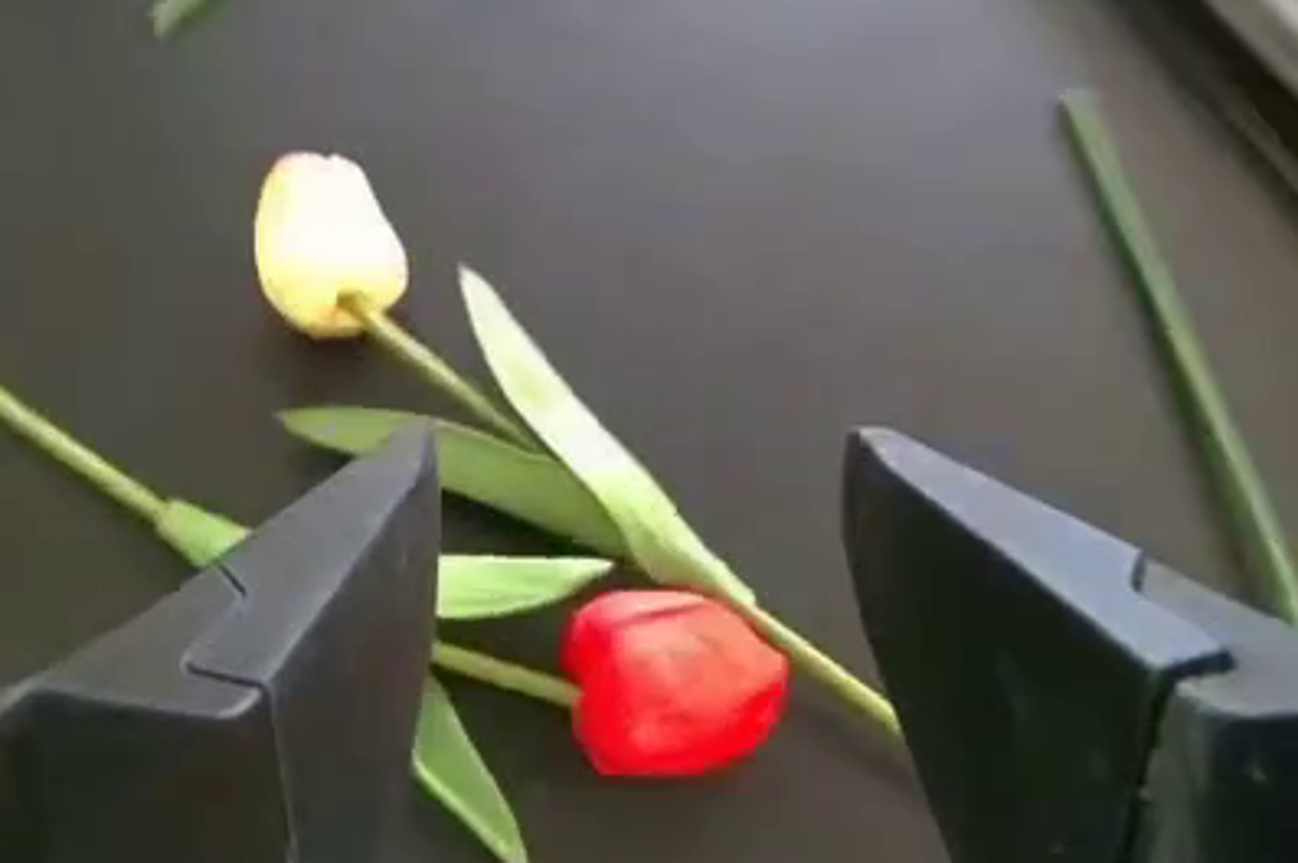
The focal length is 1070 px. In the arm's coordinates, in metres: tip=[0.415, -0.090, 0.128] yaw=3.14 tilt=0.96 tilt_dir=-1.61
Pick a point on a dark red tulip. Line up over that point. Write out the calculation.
Dark red tulip: at (671, 668)
Where the gripper would land: (588, 734)
Gap right in the picture ≈ 0.016 m
Gap up in the picture ≈ 0.011 m
Picture right, in the arm's axes = (cos(yaw), sin(yaw)) = (cos(3.14), sin(3.14)) = (-1.000, 0.002)
Picture up, in the arm's axes = (-sin(yaw), cos(yaw)) = (-0.002, -1.000)
Move = gap right × picture right + gap up × picture up = 0.016 × (-1.000, 0.002) + 0.011 × (-0.002, -1.000) = (-0.016, -0.011) m
New position = tip + move = (0.415, -0.090) + (-0.016, -0.011) = (0.399, -0.101) m
Distance to move = √((-0.016)² + (-0.011)²) = 0.019 m
Lined up already (within 0.02 m)? 0.019 < 0.02, so yes
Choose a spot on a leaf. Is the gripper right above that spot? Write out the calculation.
Leaf: at (492, 472)
Where the gripper would land: (588, 734)
Gap right in the picture ≈ -0.021 m
Gap up in the picture ≈ 0.059 m
Picture right, in the arm's axes = (cos(yaw), sin(yaw)) = (cos(3.14), sin(3.14)) = (-1.000, 0.002)
Picture up, in the arm's axes = (-sin(yaw), cos(yaw)) = (-0.002, -1.000)
Move = gap right × picture right + gap up × picture up = -0.021 × (-1.000, 0.002) + 0.059 × (-0.002, -1.000) = (0.021, -0.059) m
New position = tip + move = (0.415, -0.090) + (0.021, -0.059) = (0.436, -0.149) m
Distance to move = √(0.021² + (-0.059)²) = 0.063 m
Lined up (within 0.02 m)? 0.063 ≥ 0.02, so no
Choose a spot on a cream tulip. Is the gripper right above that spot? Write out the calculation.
Cream tulip: at (331, 256)
Where the gripper would land: (588, 734)
Gap right in the picture ≈ -0.061 m
Gap up in the picture ≈ 0.107 m
Picture right, in the arm's axes = (cos(yaw), sin(yaw)) = (cos(3.14), sin(3.14)) = (-1.000, 0.002)
Picture up, in the arm's axes = (-sin(yaw), cos(yaw)) = (-0.002, -1.000)
Move = gap right × picture right + gap up × picture up = -0.061 × (-1.000, 0.002) + 0.107 × (-0.002, -1.000) = (0.061, -0.107) m
New position = tip + move = (0.415, -0.090) + (0.061, -0.107) = (0.476, -0.197) m
Distance to move = √(0.061² + (-0.107)²) = 0.123 m
Lined up (within 0.02 m)? 0.123 ≥ 0.02, so no
